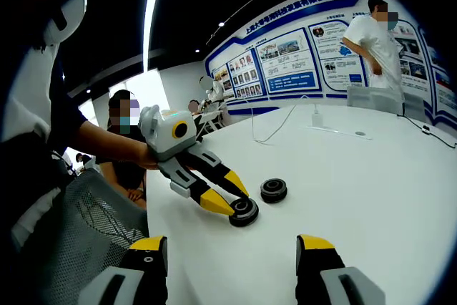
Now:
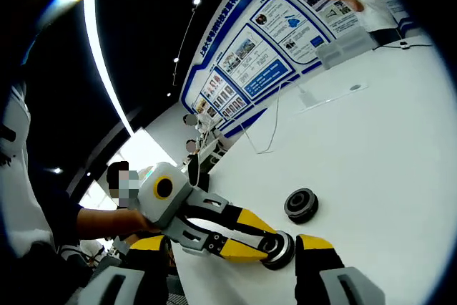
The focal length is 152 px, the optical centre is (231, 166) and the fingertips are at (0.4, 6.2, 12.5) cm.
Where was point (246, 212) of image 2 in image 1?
[232, 174]
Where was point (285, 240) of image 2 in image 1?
[253, 206]
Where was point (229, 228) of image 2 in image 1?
[213, 182]
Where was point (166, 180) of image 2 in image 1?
[184, 125]
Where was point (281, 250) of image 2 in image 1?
[247, 212]
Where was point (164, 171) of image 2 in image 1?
[185, 118]
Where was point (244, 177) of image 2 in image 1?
[235, 153]
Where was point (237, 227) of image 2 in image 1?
[221, 182]
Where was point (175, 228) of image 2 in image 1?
[171, 165]
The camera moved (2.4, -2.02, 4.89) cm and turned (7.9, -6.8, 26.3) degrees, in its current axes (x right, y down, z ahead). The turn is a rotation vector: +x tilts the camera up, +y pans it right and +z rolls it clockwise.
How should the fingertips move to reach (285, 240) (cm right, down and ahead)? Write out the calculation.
Same point in image 1: (253, 206)
Lens distortion: too large to triangulate
Depth ≈ 13.5 cm
Right of the camera ≈ 5.5 cm
Down from the camera ≈ 7.5 cm
Offset = (right, down, depth) - fingertips = (5.5, 7.5, 13.5) - (0.4, 6.2, 12.5) = (5.1, 1.3, 1.0) cm
Between the fingers? no
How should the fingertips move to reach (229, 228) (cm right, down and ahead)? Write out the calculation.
Same point in image 1: (213, 182)
Lens distortion: too large to triangulate
Depth ≈ 17.8 cm
Right of the camera ≈ -0.2 cm
Down from the camera ≈ 7.6 cm
Offset = (right, down, depth) - fingertips = (-0.2, 7.6, 17.8) - (0.4, 6.2, 12.5) = (-0.6, 1.4, 5.3) cm
Between the fingers? no
